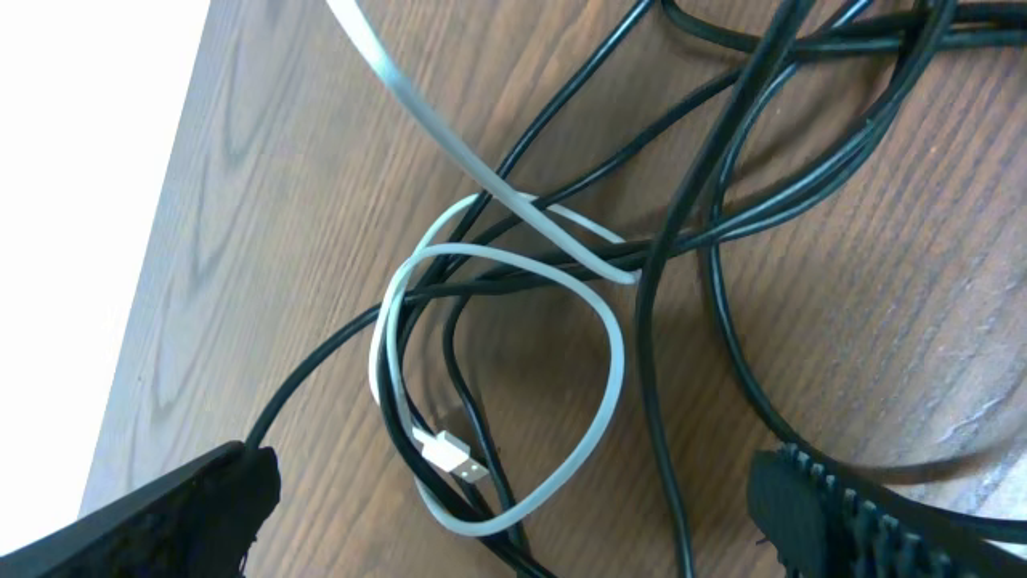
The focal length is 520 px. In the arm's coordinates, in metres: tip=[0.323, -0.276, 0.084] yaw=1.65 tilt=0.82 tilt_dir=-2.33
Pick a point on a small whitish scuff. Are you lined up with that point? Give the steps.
Small whitish scuff: pixel (982, 411)
Where the gripper would land if lowered straight down: (676, 423)
Error right in the image ~ 0.077 m
Error up in the image ~ 0.009 m
Image right, in the arm's axes = (cos(yaw), sin(yaw)) = (cos(1.65), sin(1.65)) = (-0.079, 0.997)
Image up, in the arm's axes = (-sin(yaw), cos(yaw)) = (-0.997, -0.079)
Move = error right * image right + error up * image up = 0.077 * (-0.079, 0.997) + 0.009 * (-0.997, -0.079) = (-0.015, 0.076) m
Target = tip + move = (0.323, -0.276) + (-0.015, 0.076) = (0.308, -0.200) m
Length of the move = sqrt((-0.015)**2 + 0.076**2) = 0.077 m
Lined up (within 0.02 m)? 0.077 >= 0.02, so no
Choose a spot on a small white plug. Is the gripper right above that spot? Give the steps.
Small white plug: pixel (446, 451)
Where the gripper would land if lowered straight down: (676, 423)
Error right in the image ~ -0.085 m
Error up in the image ~ -0.016 m
Image right, in the arm's axes = (cos(yaw), sin(yaw)) = (cos(1.65), sin(1.65)) = (-0.079, 0.997)
Image up, in the arm's axes = (-sin(yaw), cos(yaw)) = (-0.997, -0.079)
Move = error right * image right + error up * image up = -0.085 * (-0.079, 0.997) + (-0.016) * (-0.997, -0.079) = (0.023, -0.083) m
Target = tip + move = (0.323, -0.276) + (0.023, -0.083) = (0.346, -0.359) m
Length of the move = sqrt(0.023**2 + (-0.083)**2) = 0.086 m
Lined up (within 0.02 m)? 0.086 >= 0.02, so no
